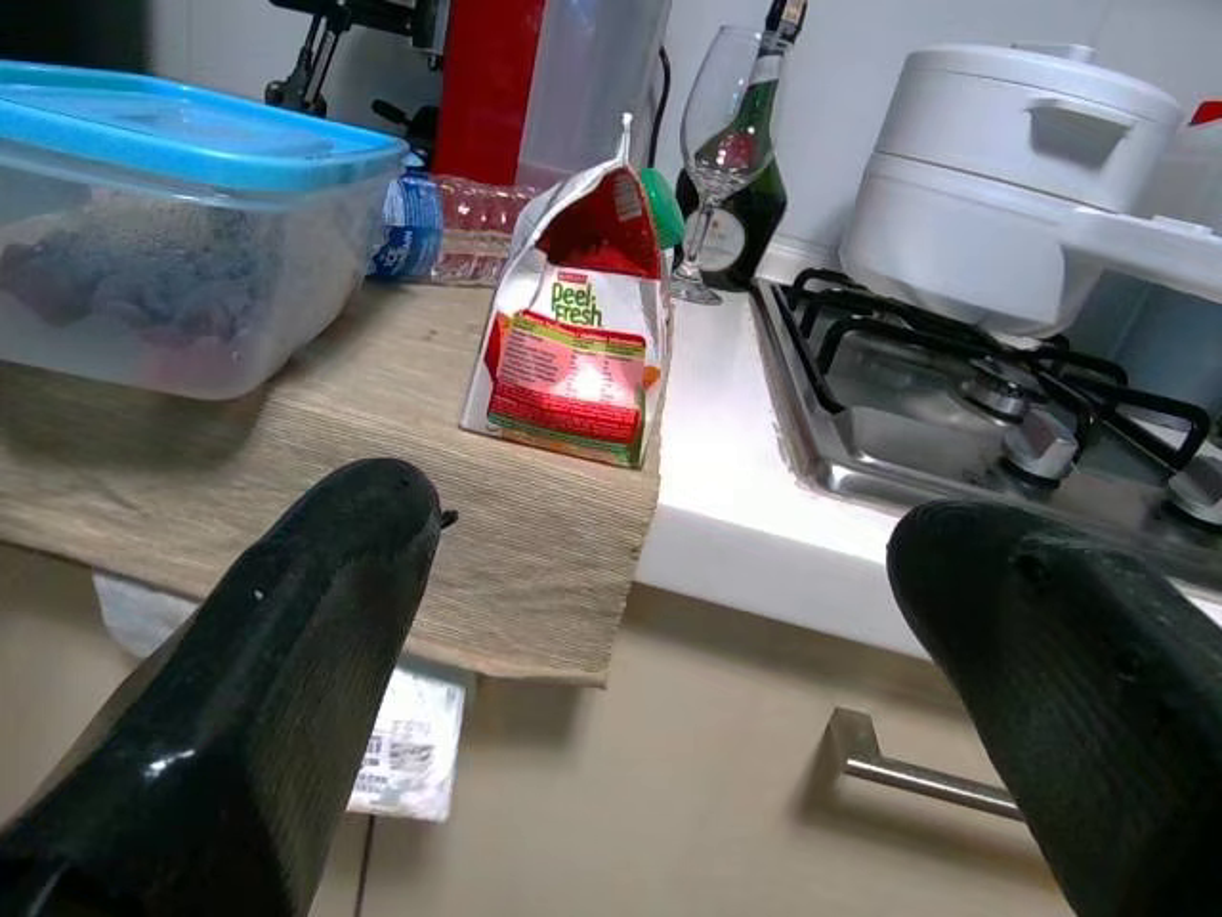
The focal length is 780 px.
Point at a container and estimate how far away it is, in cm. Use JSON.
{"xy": [1054, 125], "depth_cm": 48.1}
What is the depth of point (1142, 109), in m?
0.474
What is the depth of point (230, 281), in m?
0.228
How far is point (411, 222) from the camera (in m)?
0.408
